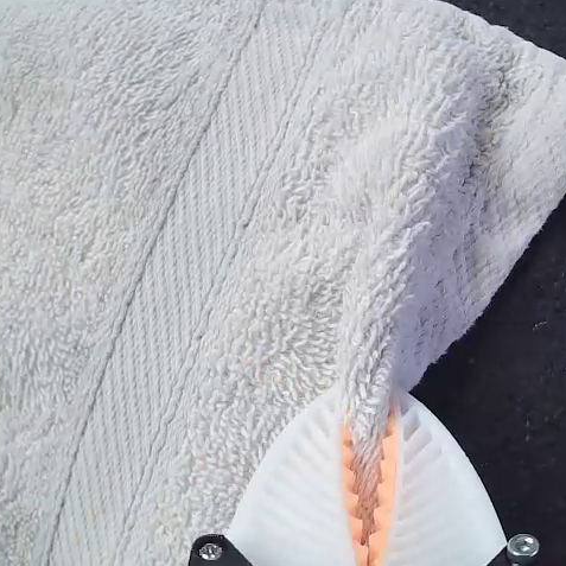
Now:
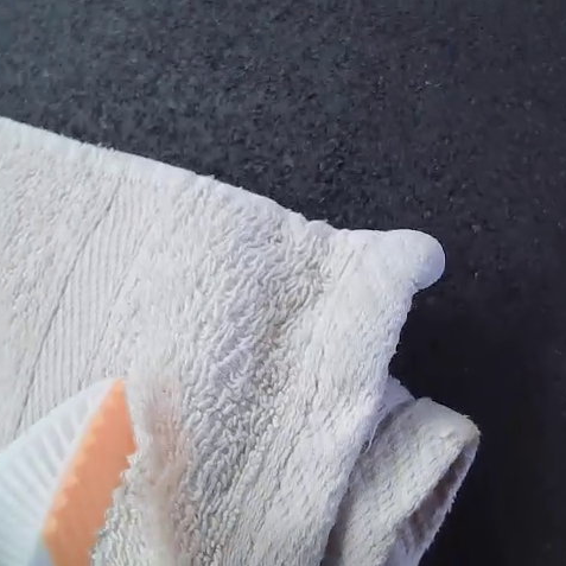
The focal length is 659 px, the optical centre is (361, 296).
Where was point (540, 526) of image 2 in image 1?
out of view
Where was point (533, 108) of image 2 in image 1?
out of view
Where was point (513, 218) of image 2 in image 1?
out of view
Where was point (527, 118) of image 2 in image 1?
out of view
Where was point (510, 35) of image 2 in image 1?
out of view
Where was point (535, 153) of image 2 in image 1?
out of view
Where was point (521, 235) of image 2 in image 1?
out of view
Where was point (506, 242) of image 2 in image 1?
out of view
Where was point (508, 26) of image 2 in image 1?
out of view
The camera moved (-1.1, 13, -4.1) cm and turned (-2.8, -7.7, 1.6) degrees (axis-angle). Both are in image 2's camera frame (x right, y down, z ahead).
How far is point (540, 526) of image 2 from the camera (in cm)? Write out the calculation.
Match in image 1: out of view, so can't triangulate
Depth by eye ≈ 12.8 cm
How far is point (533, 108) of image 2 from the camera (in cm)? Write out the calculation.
Match in image 1: out of view, so can't triangulate
Depth by eye ≈ 14.6 cm
